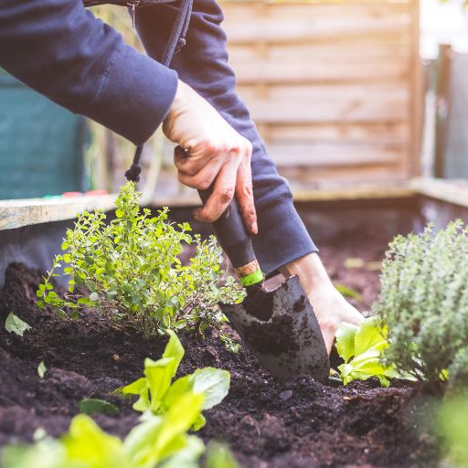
(1) I'm curious how wide the oregano plant @ (138, 271) is. (Unit: centimeters) Format: JSON
Solution: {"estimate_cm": 20.8}
(2) What width must the gripper clear to close on the garden trowel @ (270, 310) (centimeters)? Format: JSON
Solution: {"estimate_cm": 8.4}
(3) Estimate the distance that separates the garden trowel @ (270, 310) and the oregano plant @ (138, 271). (Unit: centimeters) Format: JSON
Solution: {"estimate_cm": 14.8}
